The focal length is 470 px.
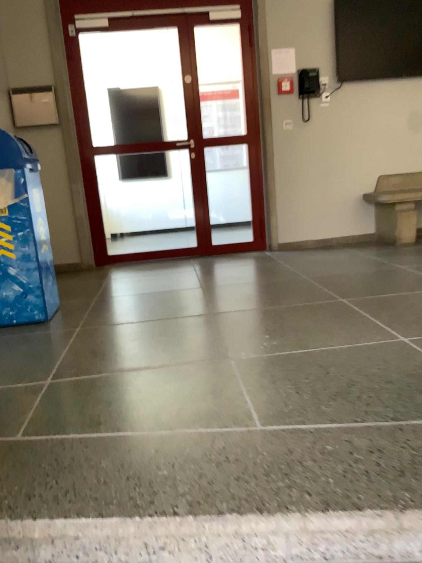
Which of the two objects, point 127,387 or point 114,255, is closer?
point 127,387

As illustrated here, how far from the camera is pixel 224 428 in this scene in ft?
4.53

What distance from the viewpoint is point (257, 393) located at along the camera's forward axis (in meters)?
1.59

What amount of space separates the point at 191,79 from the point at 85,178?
4.33 feet

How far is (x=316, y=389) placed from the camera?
5.15 ft

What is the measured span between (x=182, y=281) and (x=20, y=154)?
54.1 inches

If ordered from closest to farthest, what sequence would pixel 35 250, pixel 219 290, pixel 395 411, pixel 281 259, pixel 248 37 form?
pixel 395 411 → pixel 35 250 → pixel 219 290 → pixel 281 259 → pixel 248 37

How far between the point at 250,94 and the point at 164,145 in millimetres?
917

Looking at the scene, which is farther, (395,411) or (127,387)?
(127,387)

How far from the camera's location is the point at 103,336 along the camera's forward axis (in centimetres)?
231

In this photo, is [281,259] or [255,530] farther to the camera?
[281,259]

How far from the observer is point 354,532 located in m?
1.04

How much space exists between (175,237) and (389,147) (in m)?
2.22

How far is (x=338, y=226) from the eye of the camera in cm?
461

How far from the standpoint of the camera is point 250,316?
242 cm

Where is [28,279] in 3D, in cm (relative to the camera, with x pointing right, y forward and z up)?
(-101, 264, -2)

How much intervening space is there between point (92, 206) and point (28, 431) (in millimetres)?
3153

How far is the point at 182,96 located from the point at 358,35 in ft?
5.51

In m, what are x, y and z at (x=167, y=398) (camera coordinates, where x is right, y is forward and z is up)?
(-0.15, 1.61, -0.42)

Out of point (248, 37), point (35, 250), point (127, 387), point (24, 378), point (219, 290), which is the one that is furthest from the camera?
point (248, 37)

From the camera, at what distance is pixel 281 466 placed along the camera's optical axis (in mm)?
1181

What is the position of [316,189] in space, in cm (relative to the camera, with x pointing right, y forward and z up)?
(102, 453, 83)

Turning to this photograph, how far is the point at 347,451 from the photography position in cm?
121
